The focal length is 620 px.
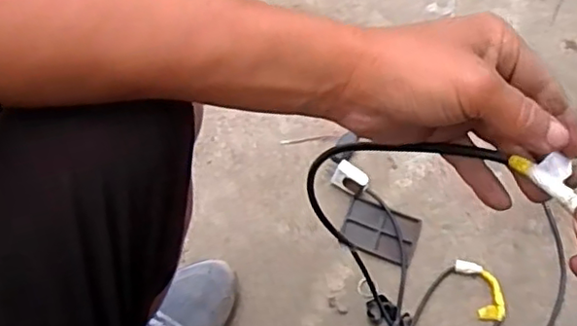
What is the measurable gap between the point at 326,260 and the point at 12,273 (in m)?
0.457

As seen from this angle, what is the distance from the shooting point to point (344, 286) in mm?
746

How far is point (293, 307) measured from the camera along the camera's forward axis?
0.737 metres

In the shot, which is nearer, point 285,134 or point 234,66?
point 234,66

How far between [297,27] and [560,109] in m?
0.151

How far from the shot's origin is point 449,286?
0.747m

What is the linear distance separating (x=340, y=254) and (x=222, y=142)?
8.38 inches

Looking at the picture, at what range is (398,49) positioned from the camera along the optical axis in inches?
12.07

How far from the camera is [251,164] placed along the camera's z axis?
80.6cm

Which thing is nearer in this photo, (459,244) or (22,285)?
(22,285)

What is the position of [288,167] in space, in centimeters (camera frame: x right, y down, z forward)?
(-0.1, 0.6, 80.2)

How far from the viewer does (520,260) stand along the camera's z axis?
0.756 m

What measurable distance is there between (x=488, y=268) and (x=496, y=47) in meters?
0.488

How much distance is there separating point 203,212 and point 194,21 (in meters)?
0.498

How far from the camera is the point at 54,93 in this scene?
1.056 feet

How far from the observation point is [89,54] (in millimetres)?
297

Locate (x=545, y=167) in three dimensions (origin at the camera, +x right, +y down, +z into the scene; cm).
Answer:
(14.0, 0.3, 33.6)

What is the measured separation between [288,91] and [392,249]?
483mm

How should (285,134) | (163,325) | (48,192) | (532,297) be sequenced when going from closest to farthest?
(48,192), (163,325), (532,297), (285,134)

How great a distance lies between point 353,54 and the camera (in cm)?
30.6

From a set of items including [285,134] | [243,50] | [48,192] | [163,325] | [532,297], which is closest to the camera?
[243,50]

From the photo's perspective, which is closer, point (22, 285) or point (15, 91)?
point (15, 91)

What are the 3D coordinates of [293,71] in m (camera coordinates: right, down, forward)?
(0.003, -0.046, 0.312)
